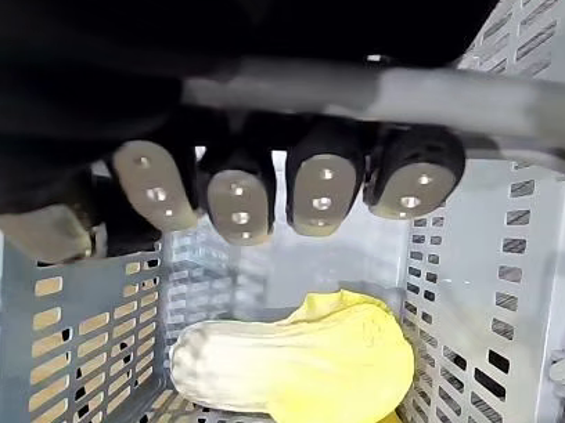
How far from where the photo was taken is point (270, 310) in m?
0.353

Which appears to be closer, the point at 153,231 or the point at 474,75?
the point at 474,75

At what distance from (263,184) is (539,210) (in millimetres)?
132

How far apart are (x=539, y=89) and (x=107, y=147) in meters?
0.068

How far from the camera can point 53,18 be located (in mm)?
47

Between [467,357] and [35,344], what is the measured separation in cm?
23.2

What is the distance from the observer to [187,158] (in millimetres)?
79

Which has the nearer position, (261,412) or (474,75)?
(474,75)

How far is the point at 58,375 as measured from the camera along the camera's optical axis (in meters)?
0.223

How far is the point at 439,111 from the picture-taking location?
0.070m

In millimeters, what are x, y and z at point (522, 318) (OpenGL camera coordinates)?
(92, -42, -165)

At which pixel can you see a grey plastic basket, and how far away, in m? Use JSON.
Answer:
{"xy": [40, 373], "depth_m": 0.212}

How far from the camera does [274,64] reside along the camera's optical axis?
2.66 inches

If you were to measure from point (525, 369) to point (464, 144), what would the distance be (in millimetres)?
118

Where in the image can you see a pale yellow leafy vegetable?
[297, 365]

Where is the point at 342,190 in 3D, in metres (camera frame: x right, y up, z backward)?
(0.011, 0.004, -0.081)

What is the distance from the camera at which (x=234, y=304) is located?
35.4 cm

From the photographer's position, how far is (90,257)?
95mm

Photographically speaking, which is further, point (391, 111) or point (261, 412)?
point (261, 412)
